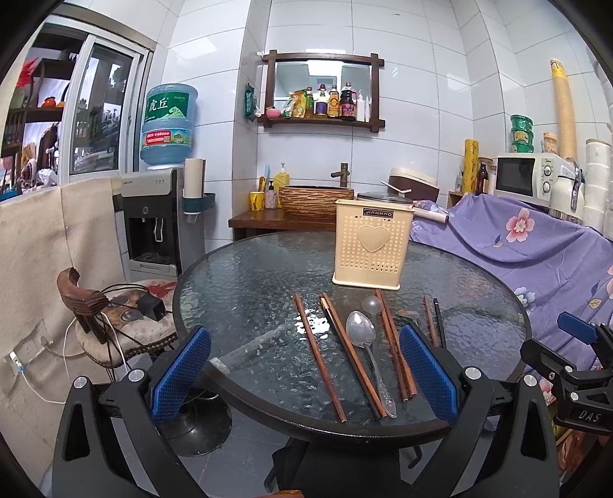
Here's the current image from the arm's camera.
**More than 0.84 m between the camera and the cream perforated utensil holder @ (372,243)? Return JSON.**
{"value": false}

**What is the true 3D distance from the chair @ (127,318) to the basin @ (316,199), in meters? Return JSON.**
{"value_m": 0.868}

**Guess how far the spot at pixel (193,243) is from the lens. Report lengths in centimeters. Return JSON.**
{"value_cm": 105.0}

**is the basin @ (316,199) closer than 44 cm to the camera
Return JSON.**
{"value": false}

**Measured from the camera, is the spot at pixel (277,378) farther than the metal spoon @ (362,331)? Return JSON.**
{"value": false}

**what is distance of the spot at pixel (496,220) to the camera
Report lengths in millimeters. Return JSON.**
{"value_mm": 830}

